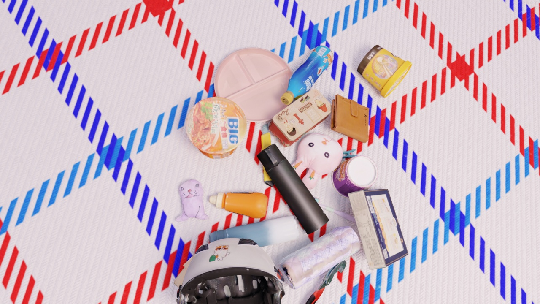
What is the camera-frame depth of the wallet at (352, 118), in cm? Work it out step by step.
Opposite edges: (336, 94), (367, 141)
Real size parallel to the image plane ≈ 15.5 cm
Size in the image = √((367 - 336)² + (141 - 94)²) = 56 px
Focal length ≈ 390 px
Distance = focal length · real size / size in the image = 390 · 15.5 / 56 = 107.9 cm
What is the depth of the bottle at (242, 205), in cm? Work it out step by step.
Opposite edges: (209, 202), (268, 202)
Real size parallel to the image plane ≈ 15.0 cm
Size in the image = 268 - 209 = 59 px
Distance = focal length · real size / size in the image = 390 · 15.0 / 59 = 99.2 cm
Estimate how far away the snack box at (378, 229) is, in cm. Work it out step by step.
Opposite edges: (366, 189), (390, 265)
Real size parallel to the image plane ≈ 19.6 cm
Size in the image = √((390 - 366)² + (265 - 189)²) = 80 px
Distance = focal length · real size / size in the image = 390 · 19.6 / 80 = 95.6 cm
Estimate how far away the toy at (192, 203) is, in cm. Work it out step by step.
Opposite edges: (191, 179), (191, 217)
Real size parallel to the image plane ≈ 9.7 cm
Size in the image = 217 - 179 = 38 px
Distance = focal length · real size / size in the image = 390 · 9.7 / 38 = 99.6 cm
